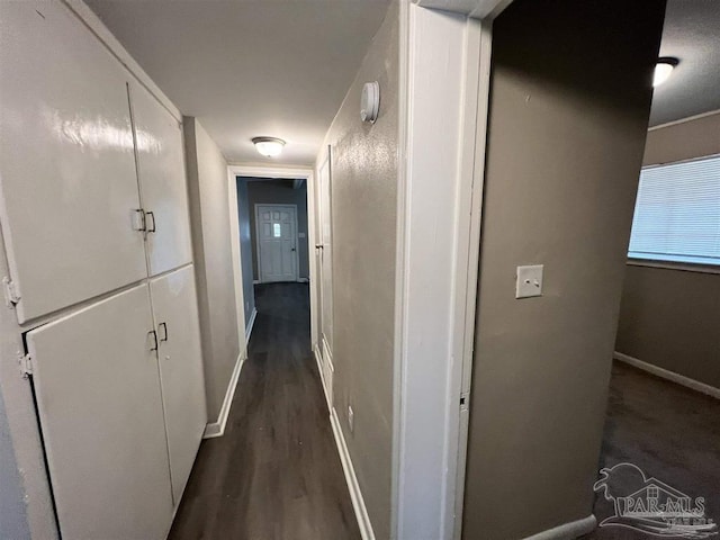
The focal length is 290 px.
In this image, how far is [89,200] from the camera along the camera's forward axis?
872 millimetres

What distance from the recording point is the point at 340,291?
6.31 ft

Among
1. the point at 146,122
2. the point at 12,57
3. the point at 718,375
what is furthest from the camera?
the point at 718,375

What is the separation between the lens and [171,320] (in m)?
1.45

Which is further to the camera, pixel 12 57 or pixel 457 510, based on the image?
pixel 457 510

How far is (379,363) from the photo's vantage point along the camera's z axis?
1.13 m

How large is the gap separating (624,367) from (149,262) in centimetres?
410

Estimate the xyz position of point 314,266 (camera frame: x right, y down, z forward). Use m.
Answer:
(-0.52, -0.05, 3.36)

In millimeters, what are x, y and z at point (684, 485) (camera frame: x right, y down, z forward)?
(1795, 1192, 1624)

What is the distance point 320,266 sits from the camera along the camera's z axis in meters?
3.05

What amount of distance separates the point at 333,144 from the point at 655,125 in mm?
3055

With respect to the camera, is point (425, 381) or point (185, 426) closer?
point (425, 381)

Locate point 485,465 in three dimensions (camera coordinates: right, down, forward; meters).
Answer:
(0.49, 0.76, 1.15)

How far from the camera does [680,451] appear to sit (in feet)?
6.12

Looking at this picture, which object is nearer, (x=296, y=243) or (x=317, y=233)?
(x=317, y=233)

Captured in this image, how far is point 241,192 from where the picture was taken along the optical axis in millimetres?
4562

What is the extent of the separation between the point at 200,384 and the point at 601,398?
2.18 meters

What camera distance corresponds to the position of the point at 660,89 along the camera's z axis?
1.96 metres

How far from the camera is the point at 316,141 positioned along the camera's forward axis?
2.28 meters

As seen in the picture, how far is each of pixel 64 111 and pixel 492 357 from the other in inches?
59.2

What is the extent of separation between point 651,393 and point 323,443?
9.16 feet

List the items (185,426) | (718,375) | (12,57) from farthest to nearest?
1. (718,375)
2. (185,426)
3. (12,57)

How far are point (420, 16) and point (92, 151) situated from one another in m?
1.02
